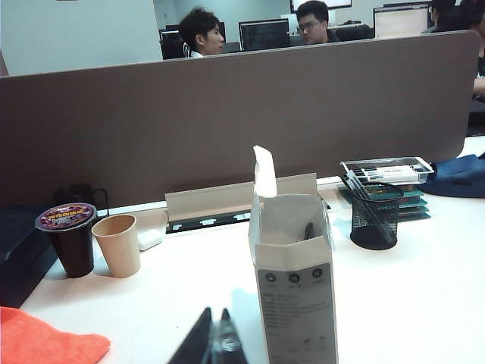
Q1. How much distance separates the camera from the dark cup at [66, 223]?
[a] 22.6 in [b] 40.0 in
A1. a

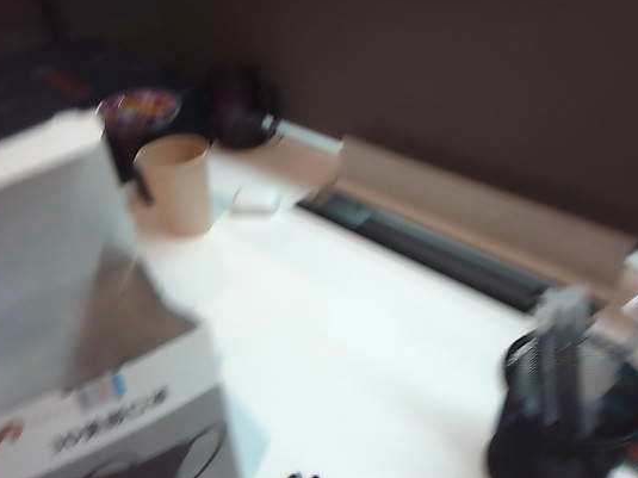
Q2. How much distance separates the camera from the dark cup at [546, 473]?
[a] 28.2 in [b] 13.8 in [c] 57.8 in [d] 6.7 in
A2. b

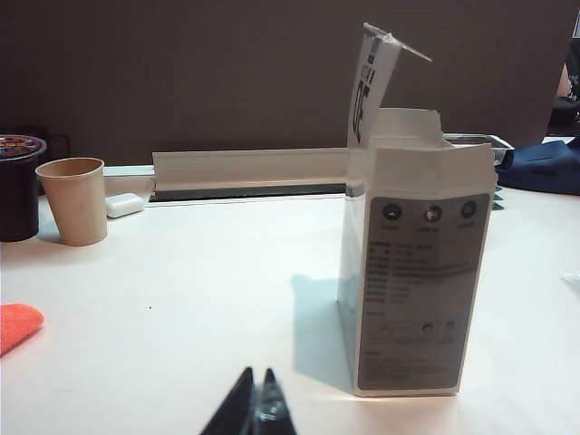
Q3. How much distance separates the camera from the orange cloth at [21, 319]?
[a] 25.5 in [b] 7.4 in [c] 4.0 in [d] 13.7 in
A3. d

